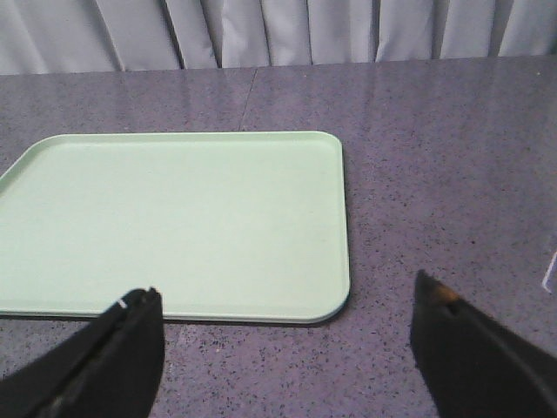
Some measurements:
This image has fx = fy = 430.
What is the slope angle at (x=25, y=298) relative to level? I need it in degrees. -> 1
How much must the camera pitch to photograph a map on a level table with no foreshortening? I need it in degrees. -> 50
